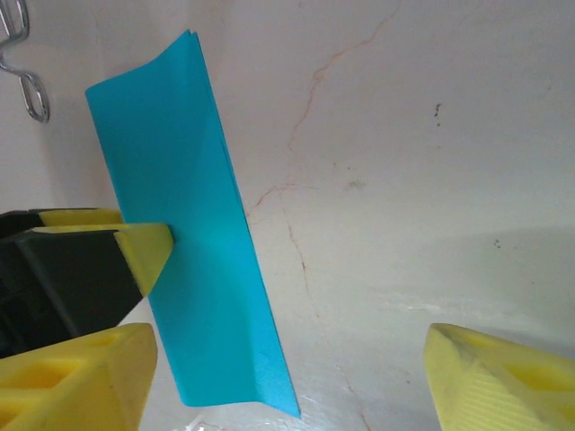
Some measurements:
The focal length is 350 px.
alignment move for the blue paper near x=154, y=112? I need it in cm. The offset is 7.4 cm left and 3.6 cm up.
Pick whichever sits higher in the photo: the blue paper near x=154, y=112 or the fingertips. In the photo, the blue paper near x=154, y=112 appears higher than the fingertips.
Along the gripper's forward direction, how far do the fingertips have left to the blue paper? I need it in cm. Approximately 12.7 cm.
